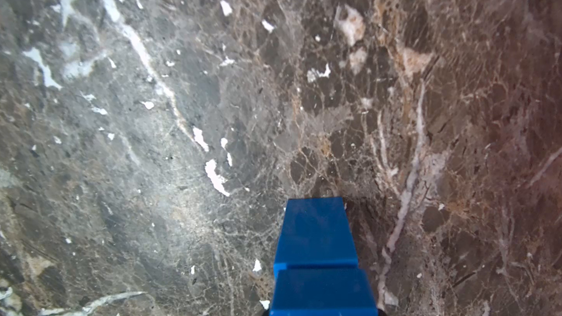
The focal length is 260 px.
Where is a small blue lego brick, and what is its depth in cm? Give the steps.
Location: (316, 241)
Opposite edges: (279, 238), (350, 230)
Apparent size = sqrt((350 - 279)^2 + (238 - 230)^2) = 71 px
Real size: about 3.1 cm
Depth = focal length * real size / apparent size = 260 * 3.1 / 71 = 11.4 cm
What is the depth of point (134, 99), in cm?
13.2
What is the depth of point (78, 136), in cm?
13.7
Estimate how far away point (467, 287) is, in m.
0.174
